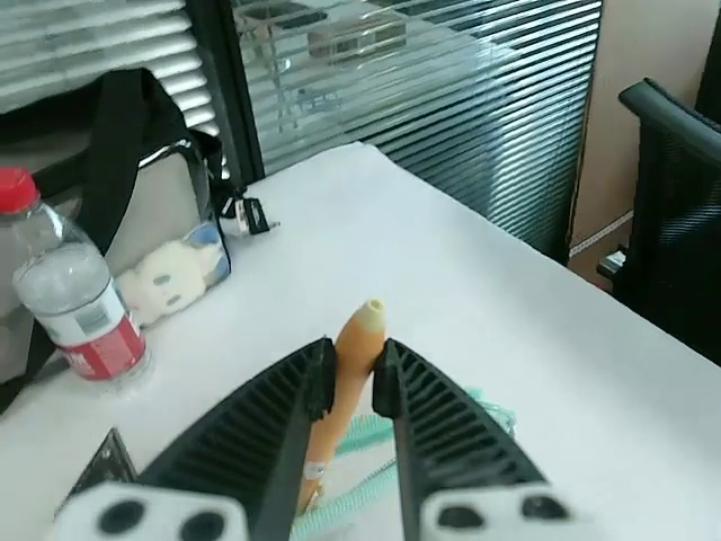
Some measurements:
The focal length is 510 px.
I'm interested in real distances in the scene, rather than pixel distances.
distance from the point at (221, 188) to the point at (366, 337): 38.7 centimeters.
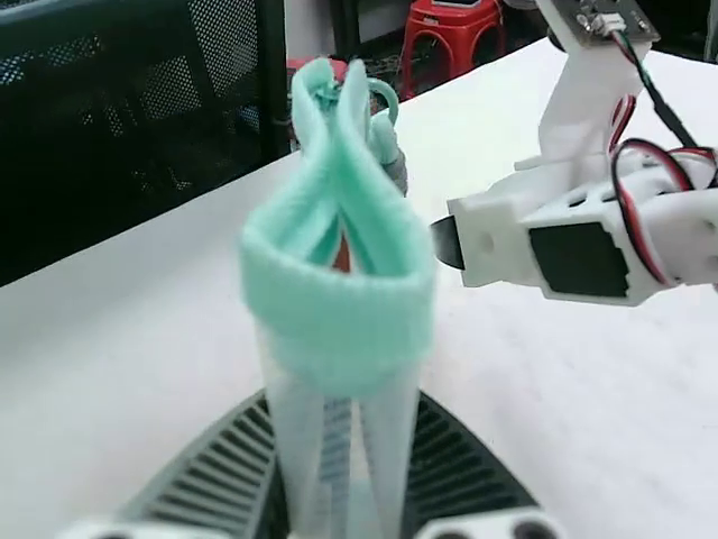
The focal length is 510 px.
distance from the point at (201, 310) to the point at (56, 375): 9.8 centimeters.
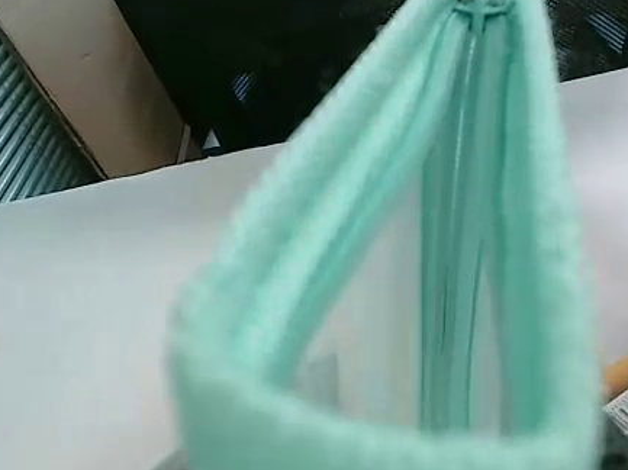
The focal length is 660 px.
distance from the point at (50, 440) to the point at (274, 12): 43.2 centimeters.
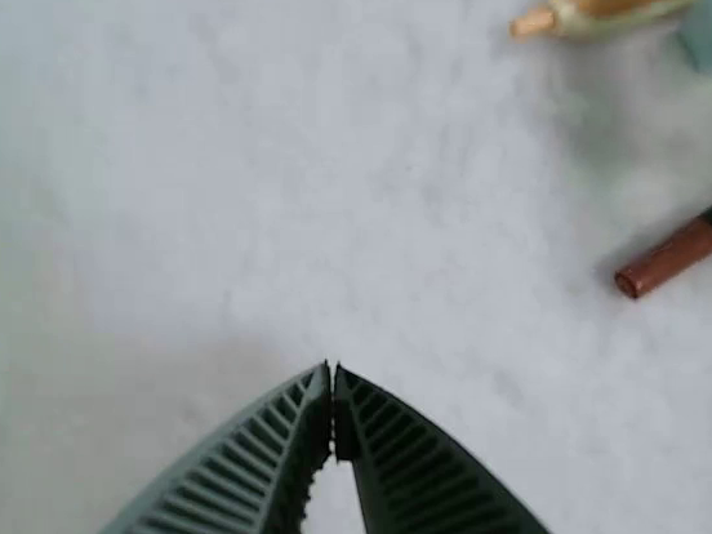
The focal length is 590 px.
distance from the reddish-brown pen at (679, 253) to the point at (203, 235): 16.9 centimeters.
